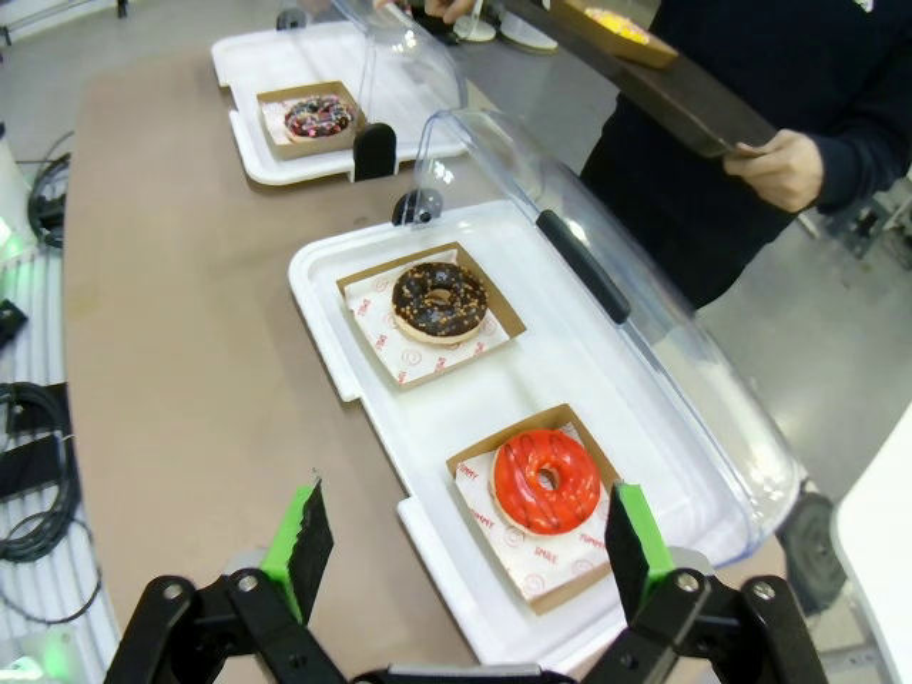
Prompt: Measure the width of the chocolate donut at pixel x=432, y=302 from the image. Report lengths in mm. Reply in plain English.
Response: It's about 90 mm across.

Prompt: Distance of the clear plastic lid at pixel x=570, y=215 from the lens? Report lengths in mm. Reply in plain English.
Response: It's roughly 363 mm from the lens.

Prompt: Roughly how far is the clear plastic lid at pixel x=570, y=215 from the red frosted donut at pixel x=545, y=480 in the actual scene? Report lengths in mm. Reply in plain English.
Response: 212 mm

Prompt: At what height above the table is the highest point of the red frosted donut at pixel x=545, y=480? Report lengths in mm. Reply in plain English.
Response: Its top is 47 mm up.

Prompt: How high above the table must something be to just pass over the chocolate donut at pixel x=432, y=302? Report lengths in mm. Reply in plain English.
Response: It reaches 38 mm.

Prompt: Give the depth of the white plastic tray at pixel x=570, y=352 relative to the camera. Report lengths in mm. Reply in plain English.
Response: Roughly 524 mm.

